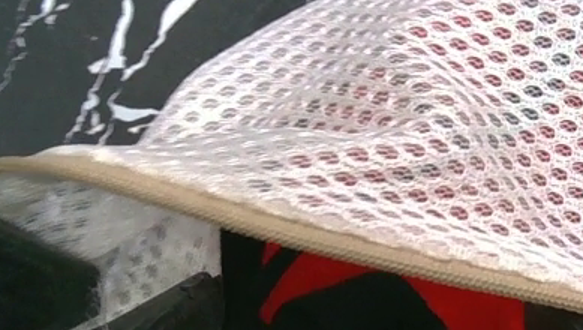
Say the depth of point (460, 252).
Approximately 4.0 inches
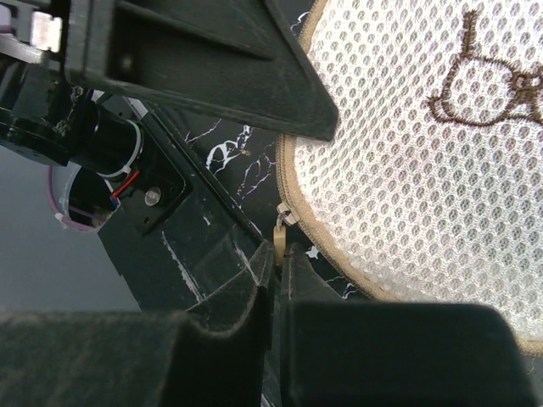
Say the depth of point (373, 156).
Approximately 5.3 inches
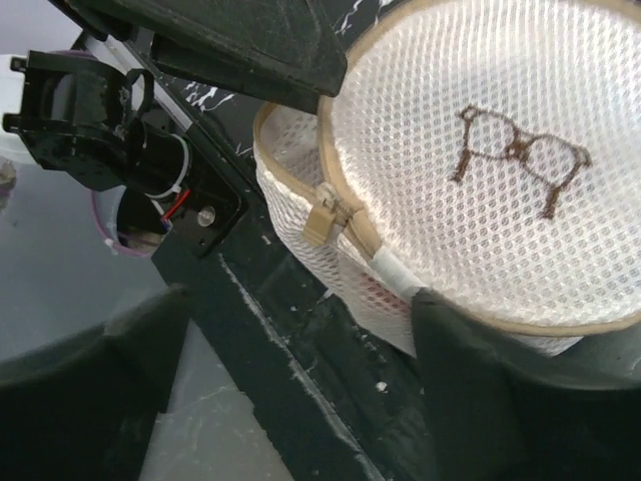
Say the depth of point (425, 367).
Approximately 4.9 inches
